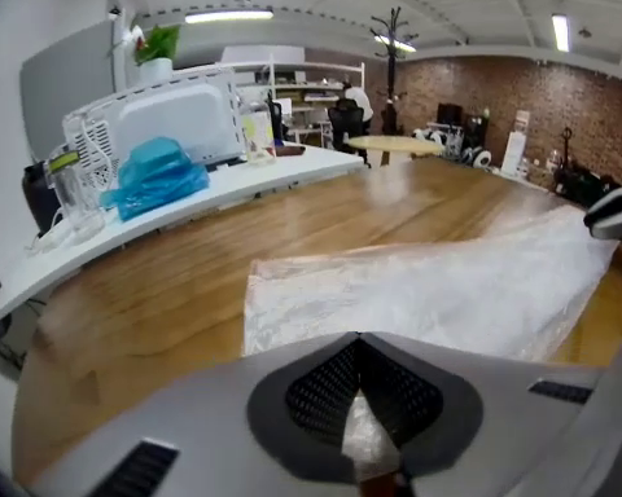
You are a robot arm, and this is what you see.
**The bag located at x=443, y=286 is how far from the camera (centimetres)? A rough figure will do.**
15 cm.

**Range to the point at x=171, y=190 (centimetres)? A rough figure will do.**
Approximately 32 cm.

**Which of the point at x=455, y=70 and the point at x=201, y=247 is the camera farther from?**
The point at x=455, y=70 is farther.

**camera to the point at x=399, y=254 distance pls
Give it in centimetres. A rough figure will do.**
The point at x=399, y=254 sits about 20 cm away.

**Now find how far the point at x=360, y=131 is from the bag located at x=443, y=286. Give it in centimetres. A rough figure will do.**
About 247 cm.

**what is distance of the point at x=240, y=294 to the camera
Give it in centimetres. A rough figure will do.**
It's 18 cm away.

**What's the distance from my viewpoint to the point at x=477, y=150 (centimetres)? A rough figure will do.**
It's roughly 233 cm from the lens.

**Please report the distance between the lens and the point at x=360, y=131. Give it in centimetres. A rough figure will do.**
Roughly 209 cm.

